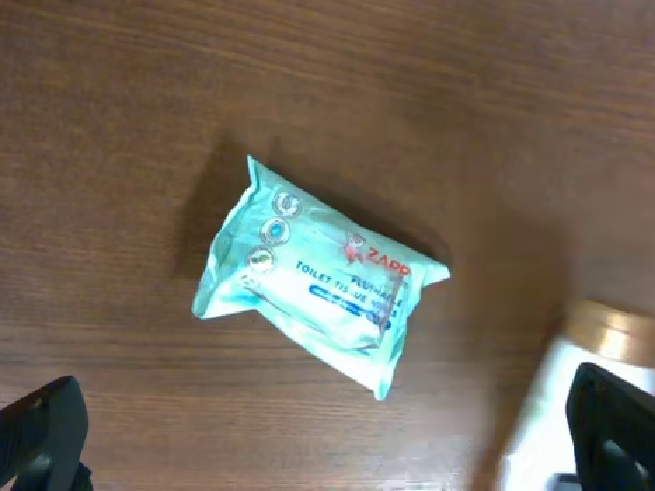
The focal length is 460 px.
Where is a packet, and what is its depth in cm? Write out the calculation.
Position in the image: (333, 281)
Endpoints: (217, 233), (406, 333)
Apparent span = sqrt((406 - 217)^2 + (333 - 233)^2) = 214 px
Actual span: about 10.8 cm
Depth = focal length * actual span / apparent span = 460 * 10.8 / 214 = 23.2 cm
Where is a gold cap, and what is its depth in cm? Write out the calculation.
Position in the image: (616, 334)
Endpoints: (608, 358), (621, 311)
Apparent span = sqrt((621 - 608)^2 + (358 - 311)^2) = 49 px
Actual span: about 3.2 cm
Depth = focal length * actual span / apparent span = 460 * 3.2 / 49 = 30.0 cm
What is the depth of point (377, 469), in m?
0.276
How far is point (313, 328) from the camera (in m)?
0.228
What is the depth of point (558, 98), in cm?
27.3
